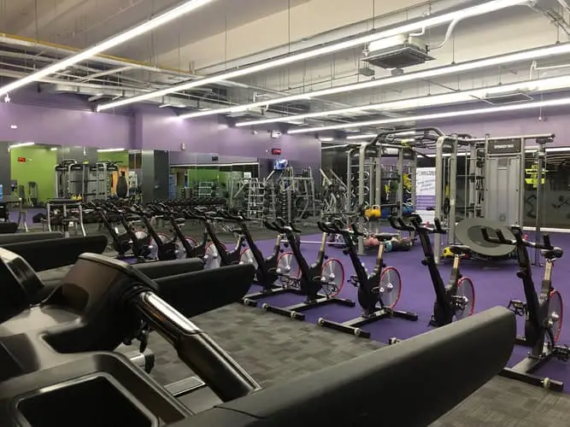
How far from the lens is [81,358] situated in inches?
28.8

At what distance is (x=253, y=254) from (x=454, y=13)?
365 cm

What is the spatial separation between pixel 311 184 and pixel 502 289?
9.47 meters

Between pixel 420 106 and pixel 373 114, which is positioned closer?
pixel 420 106

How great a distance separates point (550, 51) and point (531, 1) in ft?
2.54

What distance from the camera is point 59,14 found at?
839cm

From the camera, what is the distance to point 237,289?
1.12 metres

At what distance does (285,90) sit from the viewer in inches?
509

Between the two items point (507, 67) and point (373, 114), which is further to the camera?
point (373, 114)

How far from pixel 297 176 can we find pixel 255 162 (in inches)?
71.0

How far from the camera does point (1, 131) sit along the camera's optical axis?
37.6ft

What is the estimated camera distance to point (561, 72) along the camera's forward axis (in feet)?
37.8

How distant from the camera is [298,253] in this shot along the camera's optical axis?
5578mm

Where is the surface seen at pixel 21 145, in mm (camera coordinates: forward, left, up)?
(12023, 6748, 1742)

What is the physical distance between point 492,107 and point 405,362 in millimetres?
12637

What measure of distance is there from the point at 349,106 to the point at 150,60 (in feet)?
17.4

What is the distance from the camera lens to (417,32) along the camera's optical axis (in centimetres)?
788

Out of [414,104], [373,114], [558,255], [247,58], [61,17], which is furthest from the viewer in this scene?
[373,114]

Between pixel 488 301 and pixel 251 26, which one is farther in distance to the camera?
pixel 251 26

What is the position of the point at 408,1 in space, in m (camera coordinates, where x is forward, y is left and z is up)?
(7.29, -1.92, 3.30)

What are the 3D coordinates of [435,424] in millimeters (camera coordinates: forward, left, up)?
(2777, -891, -1253)

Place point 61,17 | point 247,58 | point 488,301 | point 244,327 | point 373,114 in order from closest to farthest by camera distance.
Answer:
1. point 244,327
2. point 488,301
3. point 61,17
4. point 247,58
5. point 373,114

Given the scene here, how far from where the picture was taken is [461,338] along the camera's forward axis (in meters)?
0.66
